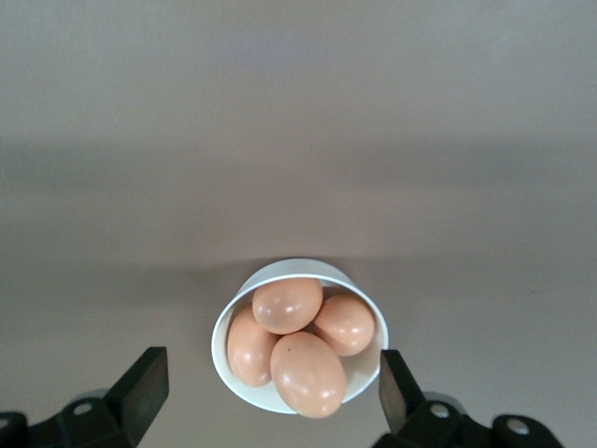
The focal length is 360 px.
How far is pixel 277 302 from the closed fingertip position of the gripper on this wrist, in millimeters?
69

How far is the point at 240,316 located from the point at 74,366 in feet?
0.533

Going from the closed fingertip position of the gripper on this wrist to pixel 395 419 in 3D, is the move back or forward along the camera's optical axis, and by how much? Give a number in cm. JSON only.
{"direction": "back", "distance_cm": 4.1}

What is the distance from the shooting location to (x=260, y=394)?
10.49 inches

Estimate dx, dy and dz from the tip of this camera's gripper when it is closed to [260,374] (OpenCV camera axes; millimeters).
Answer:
(-17, 43, 84)

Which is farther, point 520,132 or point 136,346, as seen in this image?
point 136,346

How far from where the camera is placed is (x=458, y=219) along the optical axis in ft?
0.858

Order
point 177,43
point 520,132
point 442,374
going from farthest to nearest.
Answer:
point 442,374 → point 520,132 → point 177,43

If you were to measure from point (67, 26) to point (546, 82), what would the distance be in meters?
0.293

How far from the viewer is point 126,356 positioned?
0.297 meters

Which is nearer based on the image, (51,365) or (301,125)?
(301,125)

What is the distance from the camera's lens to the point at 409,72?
0.223 meters

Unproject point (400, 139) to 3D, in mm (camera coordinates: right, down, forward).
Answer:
(66, -57, 238)

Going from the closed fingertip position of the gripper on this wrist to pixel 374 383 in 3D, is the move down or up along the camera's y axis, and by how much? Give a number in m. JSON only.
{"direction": "down", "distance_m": 0.079}

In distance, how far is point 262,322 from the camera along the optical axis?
23.5cm

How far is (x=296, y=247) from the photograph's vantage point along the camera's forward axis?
0.266m

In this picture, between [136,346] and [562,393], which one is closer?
[136,346]

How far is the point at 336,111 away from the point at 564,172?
168mm

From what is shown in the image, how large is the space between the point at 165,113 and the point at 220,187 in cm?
5.8

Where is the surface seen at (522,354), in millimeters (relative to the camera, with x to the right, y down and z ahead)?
(194, 112, 312)

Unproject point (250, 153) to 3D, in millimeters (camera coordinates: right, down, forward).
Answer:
(-33, -47, 239)

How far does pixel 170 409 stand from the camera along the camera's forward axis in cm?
32.1

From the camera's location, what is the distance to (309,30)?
212 mm

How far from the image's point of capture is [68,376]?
0.993ft

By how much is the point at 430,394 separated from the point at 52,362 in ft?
1.060

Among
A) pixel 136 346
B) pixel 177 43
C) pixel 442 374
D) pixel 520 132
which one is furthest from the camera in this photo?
pixel 442 374

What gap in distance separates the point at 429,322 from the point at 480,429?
0.200 metres
